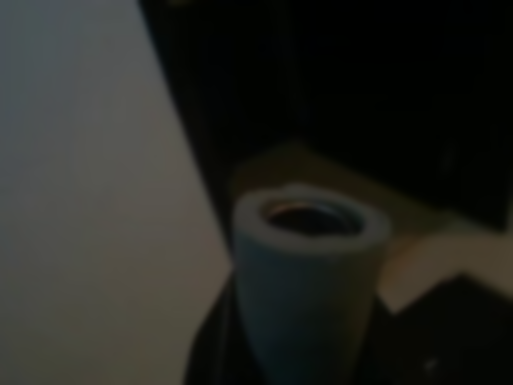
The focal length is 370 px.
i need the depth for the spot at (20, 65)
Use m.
Roughly 0.348 m from the viewpoint.

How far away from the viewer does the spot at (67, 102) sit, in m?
Estimated at 0.381 m.

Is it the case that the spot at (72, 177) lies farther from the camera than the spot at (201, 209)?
no

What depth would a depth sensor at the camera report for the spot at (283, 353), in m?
Around 0.062 m.

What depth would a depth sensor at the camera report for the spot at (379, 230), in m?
I'd estimate 0.066 m.

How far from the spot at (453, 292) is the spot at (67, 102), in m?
0.893 m or so.

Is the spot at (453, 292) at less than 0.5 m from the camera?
no

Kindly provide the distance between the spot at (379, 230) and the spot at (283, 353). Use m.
~0.027 m

